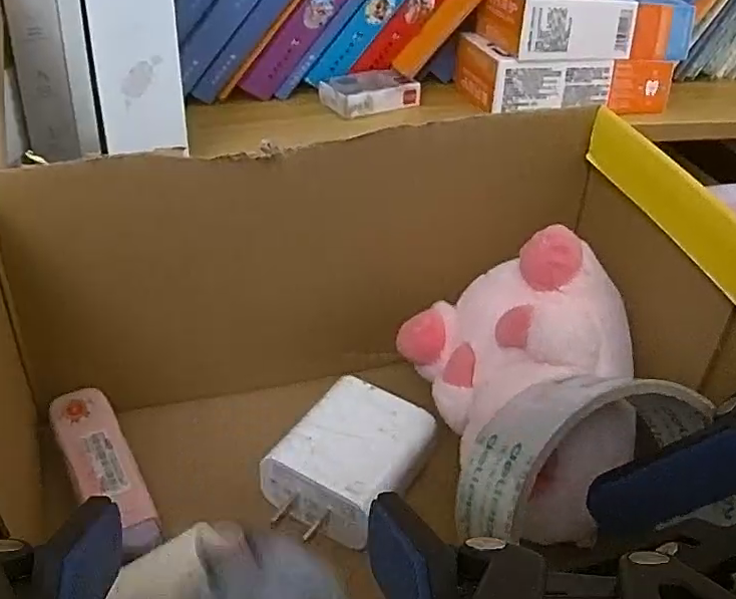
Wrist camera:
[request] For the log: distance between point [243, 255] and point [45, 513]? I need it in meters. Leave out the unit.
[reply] 0.116
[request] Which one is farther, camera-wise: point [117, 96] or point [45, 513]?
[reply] point [117, 96]
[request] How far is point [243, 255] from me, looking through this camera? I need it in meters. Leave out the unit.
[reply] 0.263
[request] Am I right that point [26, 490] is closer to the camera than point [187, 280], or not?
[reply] Yes.
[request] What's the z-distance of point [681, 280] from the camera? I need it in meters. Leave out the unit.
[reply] 0.247
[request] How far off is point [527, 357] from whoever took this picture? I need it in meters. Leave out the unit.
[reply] 0.242
